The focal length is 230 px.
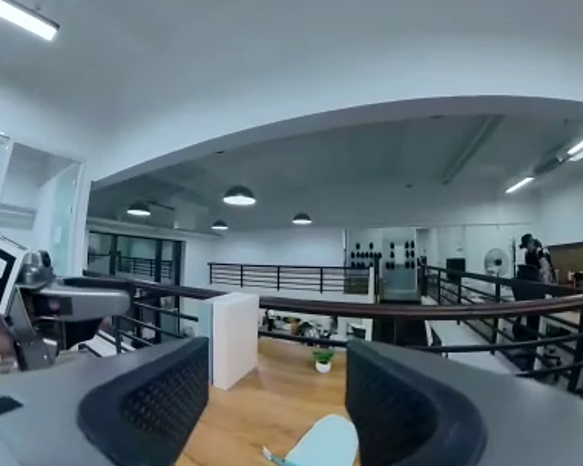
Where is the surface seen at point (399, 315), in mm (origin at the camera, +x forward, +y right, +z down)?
(1119, 562, 426)

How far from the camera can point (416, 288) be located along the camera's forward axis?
585.5cm

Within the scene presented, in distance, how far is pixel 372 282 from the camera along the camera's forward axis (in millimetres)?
5203

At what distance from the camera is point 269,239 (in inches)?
269.36

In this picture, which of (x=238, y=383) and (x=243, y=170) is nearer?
(x=238, y=383)

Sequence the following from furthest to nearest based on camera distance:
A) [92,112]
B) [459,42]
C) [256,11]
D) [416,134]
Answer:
[416,134]
[92,112]
[256,11]
[459,42]

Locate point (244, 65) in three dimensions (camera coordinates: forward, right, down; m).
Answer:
(1.622, -0.373, -1.379)

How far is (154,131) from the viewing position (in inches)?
76.70

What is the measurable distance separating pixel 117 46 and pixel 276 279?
20.327ft

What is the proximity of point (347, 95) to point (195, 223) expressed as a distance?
218.40 inches

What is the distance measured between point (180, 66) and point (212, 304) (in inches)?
94.83

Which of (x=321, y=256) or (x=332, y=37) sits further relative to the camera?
(x=321, y=256)

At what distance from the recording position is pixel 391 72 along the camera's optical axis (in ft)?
3.96

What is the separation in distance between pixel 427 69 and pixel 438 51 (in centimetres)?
19.5

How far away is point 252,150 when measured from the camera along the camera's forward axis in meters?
4.06

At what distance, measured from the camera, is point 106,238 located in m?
4.80

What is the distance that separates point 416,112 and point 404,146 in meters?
2.93

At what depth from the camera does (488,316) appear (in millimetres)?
959

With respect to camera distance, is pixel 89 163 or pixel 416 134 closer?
pixel 89 163

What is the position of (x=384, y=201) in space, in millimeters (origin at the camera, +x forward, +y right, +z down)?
(5494, 2290, -764)

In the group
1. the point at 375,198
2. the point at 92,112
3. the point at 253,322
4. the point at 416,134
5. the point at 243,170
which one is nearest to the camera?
the point at 253,322

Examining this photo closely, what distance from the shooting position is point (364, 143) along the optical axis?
376.7 cm

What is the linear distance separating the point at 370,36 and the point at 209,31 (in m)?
1.59
